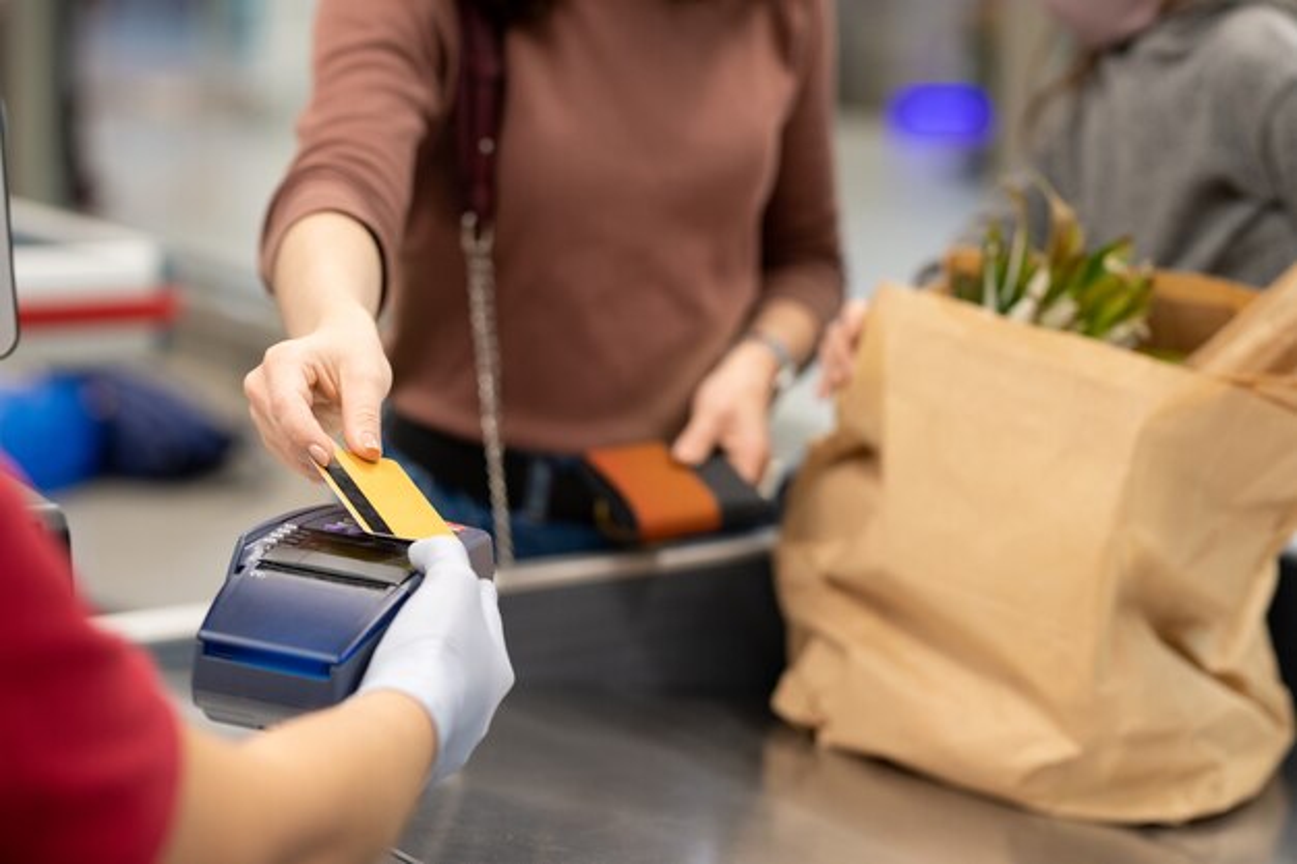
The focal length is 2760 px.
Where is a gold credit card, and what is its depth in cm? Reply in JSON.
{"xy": [382, 498], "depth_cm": 147.6}
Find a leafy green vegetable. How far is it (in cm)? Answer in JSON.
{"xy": [1059, 276], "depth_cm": 195.3}
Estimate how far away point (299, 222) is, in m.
1.79
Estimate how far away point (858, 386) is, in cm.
195.7
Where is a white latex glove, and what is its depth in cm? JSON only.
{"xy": [446, 651], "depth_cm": 131.8}
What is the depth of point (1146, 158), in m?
2.17
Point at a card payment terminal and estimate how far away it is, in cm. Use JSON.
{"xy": [303, 614], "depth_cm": 137.3}
